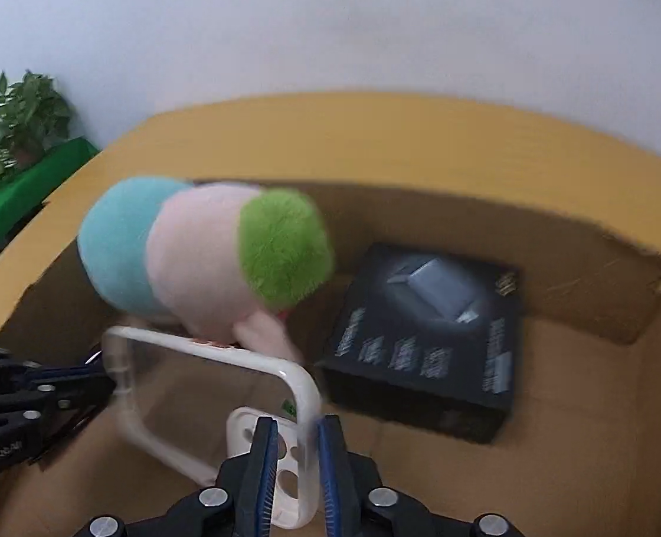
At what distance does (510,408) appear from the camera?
134 mm

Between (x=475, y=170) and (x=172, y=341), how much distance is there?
0.356 metres

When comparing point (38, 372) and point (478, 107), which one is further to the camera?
point (478, 107)

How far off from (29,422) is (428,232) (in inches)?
9.20

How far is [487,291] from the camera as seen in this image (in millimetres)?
184

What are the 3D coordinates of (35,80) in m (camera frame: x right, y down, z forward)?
(-0.851, -0.633, 0.712)

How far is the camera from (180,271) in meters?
0.176

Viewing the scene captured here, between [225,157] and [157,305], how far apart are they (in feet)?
1.098

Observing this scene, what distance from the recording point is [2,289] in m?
0.365

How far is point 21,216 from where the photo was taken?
772 mm

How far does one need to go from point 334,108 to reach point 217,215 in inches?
18.59

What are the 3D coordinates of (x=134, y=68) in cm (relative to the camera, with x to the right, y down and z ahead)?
(-47.4, -53.8, 72.5)

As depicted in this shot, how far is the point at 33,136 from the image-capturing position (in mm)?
746

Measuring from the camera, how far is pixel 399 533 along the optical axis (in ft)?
0.184

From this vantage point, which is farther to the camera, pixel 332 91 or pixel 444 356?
pixel 332 91

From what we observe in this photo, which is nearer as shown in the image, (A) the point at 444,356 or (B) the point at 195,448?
(A) the point at 444,356

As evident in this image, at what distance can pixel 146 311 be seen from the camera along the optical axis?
0.211 meters

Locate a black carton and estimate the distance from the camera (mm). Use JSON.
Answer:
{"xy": [426, 336], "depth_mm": 168}
